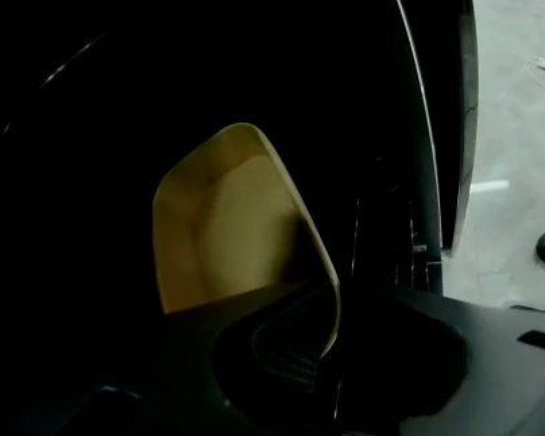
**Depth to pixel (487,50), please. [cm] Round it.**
Estimated at 57 cm.

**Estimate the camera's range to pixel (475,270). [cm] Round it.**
50 cm from the camera.

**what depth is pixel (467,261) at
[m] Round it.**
Pixel (467,261) sits about 0.53 m away.

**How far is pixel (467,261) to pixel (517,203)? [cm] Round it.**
About 32 cm apart.

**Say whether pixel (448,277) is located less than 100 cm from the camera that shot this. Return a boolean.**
True

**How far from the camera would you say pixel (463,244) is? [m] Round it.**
It's 0.56 m away.

